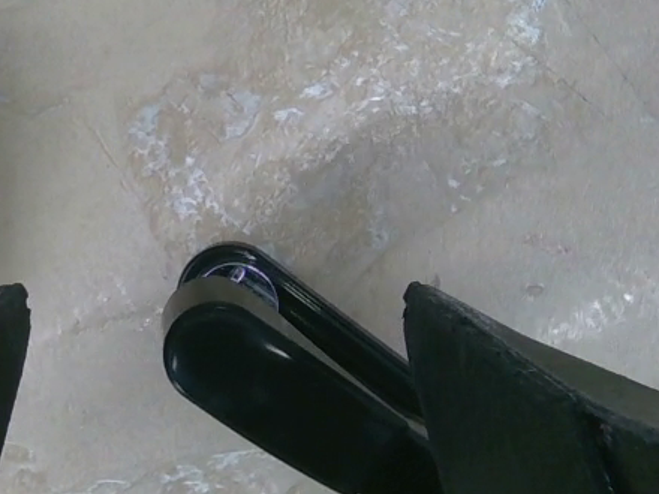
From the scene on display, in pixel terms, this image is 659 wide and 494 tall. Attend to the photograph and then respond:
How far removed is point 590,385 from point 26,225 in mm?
191

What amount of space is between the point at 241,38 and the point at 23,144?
0.086 m

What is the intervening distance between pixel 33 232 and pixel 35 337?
38 millimetres

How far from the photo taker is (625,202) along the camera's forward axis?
22.2 cm

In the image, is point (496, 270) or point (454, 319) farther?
point (496, 270)

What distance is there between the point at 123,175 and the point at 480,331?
14.6cm

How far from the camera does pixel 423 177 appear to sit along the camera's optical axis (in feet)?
0.722

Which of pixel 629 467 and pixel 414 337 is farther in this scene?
pixel 414 337

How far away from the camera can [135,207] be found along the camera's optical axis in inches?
8.64

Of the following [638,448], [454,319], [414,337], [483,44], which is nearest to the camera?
[638,448]

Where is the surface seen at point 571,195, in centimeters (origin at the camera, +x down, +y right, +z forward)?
(-1.7, 7.5, 22.1)

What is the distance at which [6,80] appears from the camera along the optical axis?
0.215m

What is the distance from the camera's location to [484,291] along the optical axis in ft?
0.733

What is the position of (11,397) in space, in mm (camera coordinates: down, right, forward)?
(32, -66, 127)

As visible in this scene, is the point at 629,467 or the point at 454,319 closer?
the point at 629,467

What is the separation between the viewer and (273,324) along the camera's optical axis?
0.526 ft

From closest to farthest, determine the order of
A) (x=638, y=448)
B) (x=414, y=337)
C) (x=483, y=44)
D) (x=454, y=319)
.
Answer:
(x=638, y=448) < (x=454, y=319) < (x=414, y=337) < (x=483, y=44)

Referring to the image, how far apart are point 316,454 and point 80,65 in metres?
0.151

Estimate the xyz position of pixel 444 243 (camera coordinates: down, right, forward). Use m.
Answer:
(-0.001, 0.036, 0.222)

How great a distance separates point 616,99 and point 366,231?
0.287ft

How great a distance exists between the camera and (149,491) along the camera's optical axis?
0.228 meters

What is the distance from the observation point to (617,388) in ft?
0.310

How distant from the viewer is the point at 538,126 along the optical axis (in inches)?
8.63
